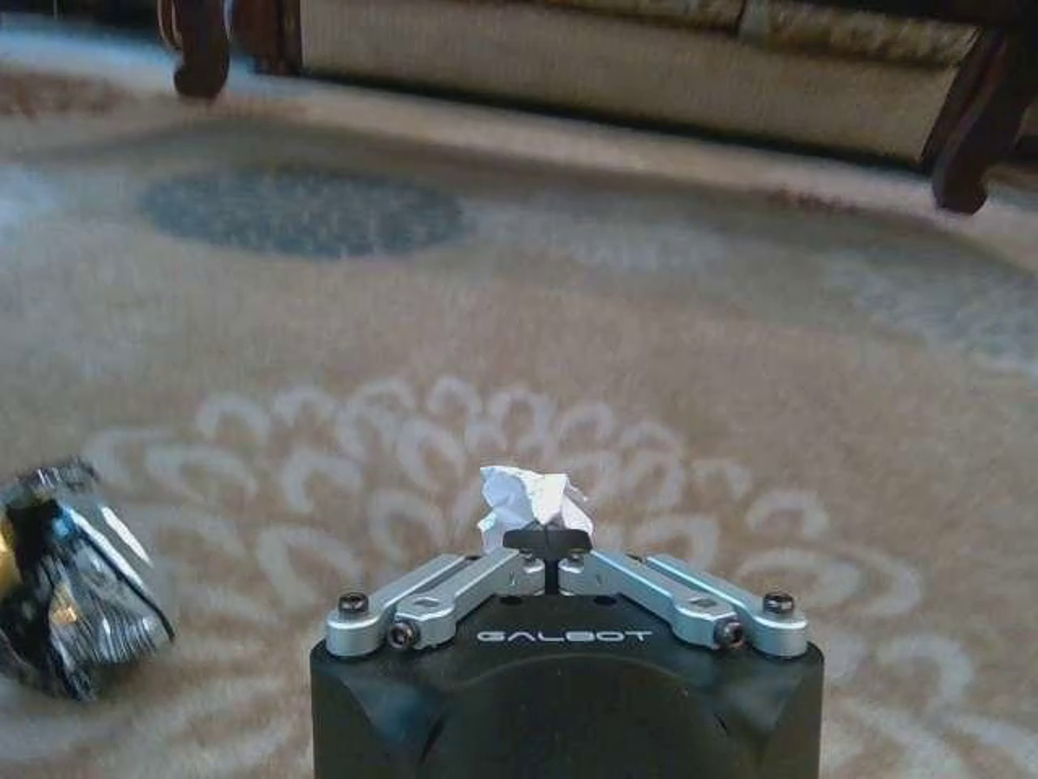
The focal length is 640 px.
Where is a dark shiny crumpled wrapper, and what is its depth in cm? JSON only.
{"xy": [73, 576], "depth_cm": 19.1}
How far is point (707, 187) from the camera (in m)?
1.13
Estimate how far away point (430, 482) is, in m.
0.33
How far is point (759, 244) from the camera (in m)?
0.83
